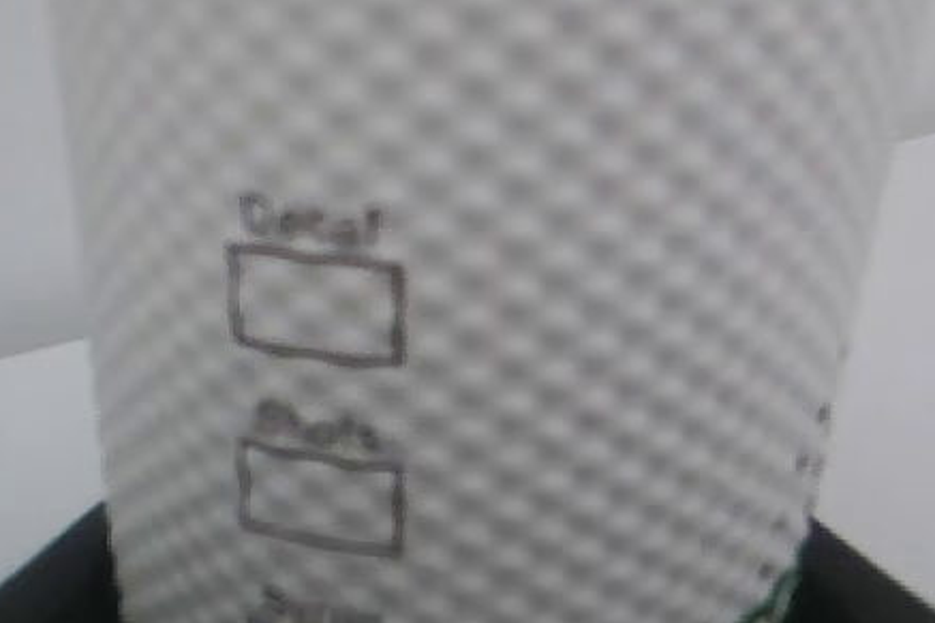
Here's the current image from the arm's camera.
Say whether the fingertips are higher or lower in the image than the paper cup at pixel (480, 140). Lower
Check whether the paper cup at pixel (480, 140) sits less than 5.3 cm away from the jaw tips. No
